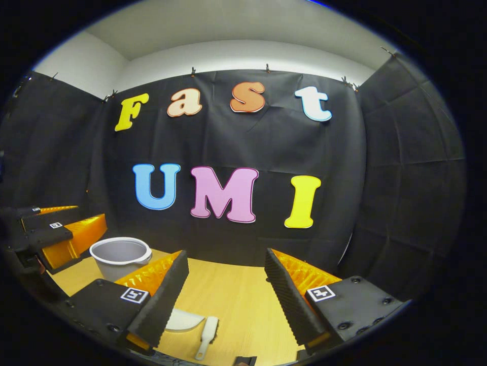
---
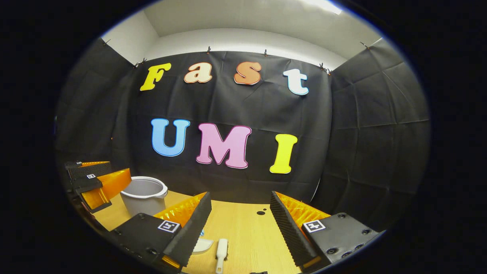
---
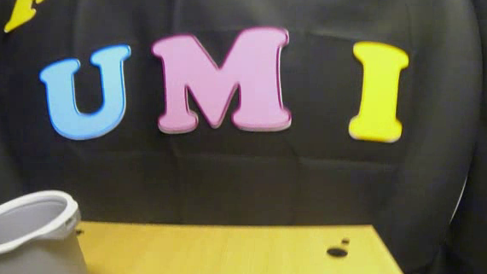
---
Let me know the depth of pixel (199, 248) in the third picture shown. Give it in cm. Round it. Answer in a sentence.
Pixel (199, 248) in the third picture shown appears at a camera distance of 58 centimetres.
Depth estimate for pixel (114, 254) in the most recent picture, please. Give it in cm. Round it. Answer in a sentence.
The camera sees pixel (114, 254) in the most recent picture at a depth of 54 centimetres.
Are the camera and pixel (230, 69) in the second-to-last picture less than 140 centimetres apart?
Yes.
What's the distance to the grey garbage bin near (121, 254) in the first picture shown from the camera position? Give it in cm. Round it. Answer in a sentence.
The camera's distance to the grey garbage bin near (121, 254) in the first picture shown comes out to 44 centimetres.
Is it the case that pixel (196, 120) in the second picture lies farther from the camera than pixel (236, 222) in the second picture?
Yes.
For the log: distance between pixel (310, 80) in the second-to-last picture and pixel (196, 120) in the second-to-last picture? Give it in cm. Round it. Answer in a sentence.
Taking depth into account, pixel (310, 80) in the second-to-last picture and pixel (196, 120) in the second-to-last picture are 92 centimetres apart.
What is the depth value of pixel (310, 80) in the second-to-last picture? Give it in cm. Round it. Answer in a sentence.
The camera's distance to pixel (310, 80) in the second-to-last picture comes out to 82 centimetres.
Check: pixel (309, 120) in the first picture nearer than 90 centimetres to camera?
Yes.
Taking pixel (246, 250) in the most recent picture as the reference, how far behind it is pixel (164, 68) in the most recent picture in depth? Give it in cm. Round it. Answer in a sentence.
Subtracting the depth of pixel (246, 250) in the most recent picture from that of pixel (164, 68) in the most recent picture gives 10 centimetres.
